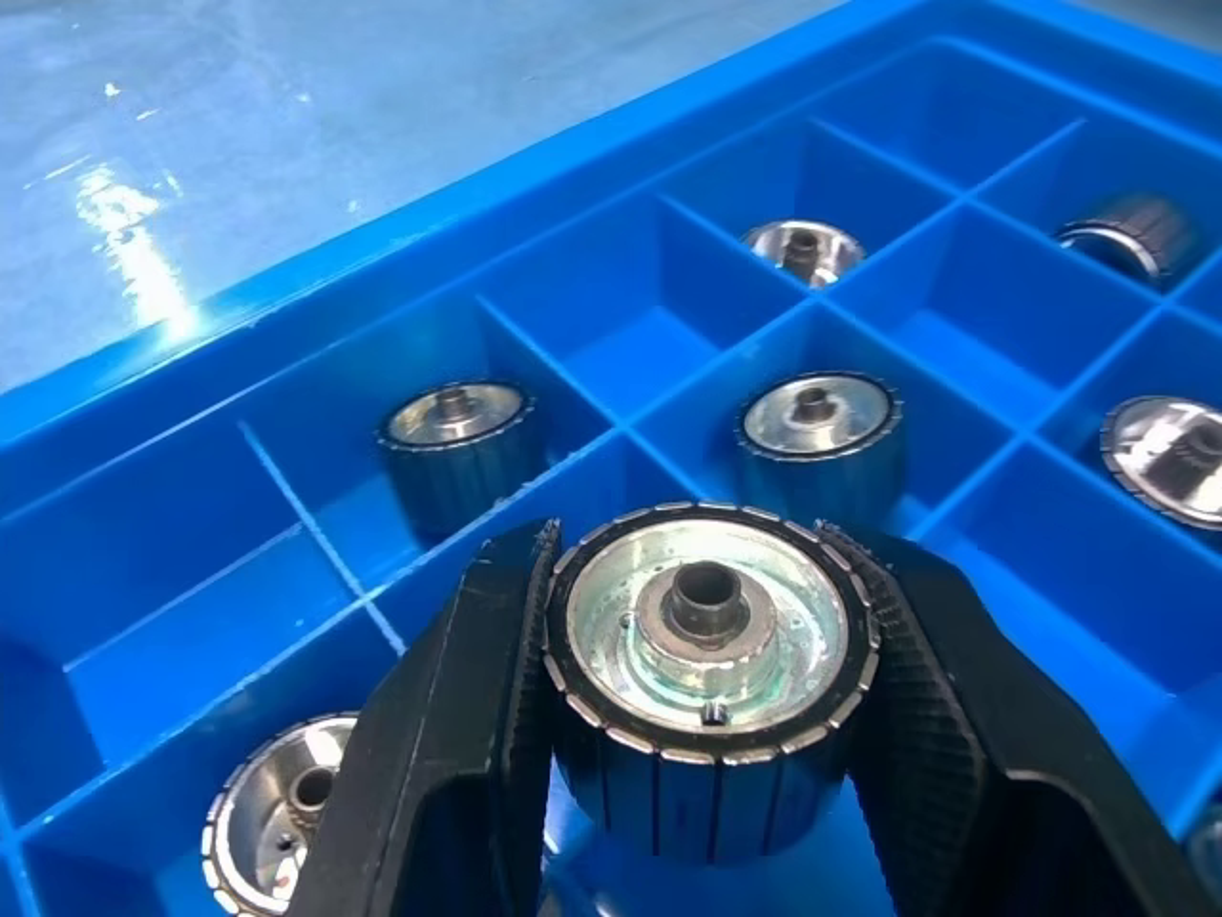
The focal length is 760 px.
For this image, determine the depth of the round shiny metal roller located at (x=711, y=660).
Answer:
Close to 7.2 cm.
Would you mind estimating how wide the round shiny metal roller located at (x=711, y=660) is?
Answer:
The round shiny metal roller located at (x=711, y=660): about 3.0 cm.
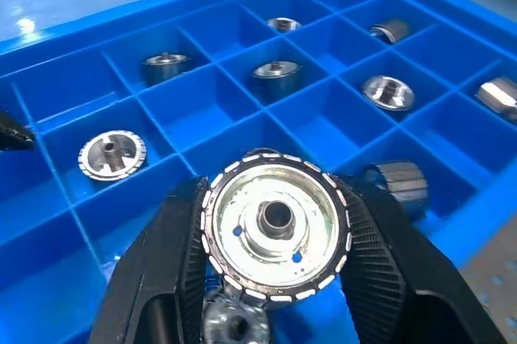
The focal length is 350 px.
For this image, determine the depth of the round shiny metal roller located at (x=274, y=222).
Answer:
Close to 7.9 cm.
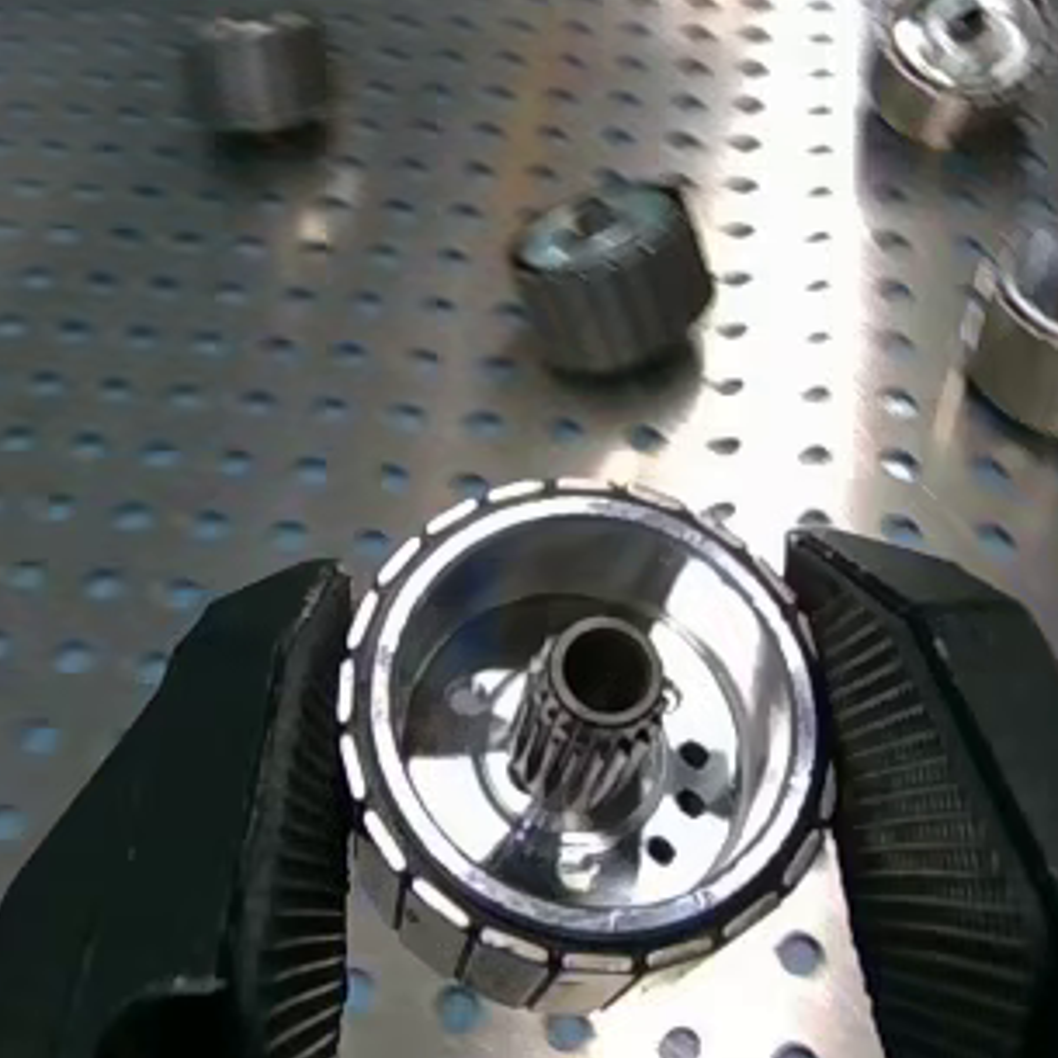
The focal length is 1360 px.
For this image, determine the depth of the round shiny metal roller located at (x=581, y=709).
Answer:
Close to 9.0 cm.
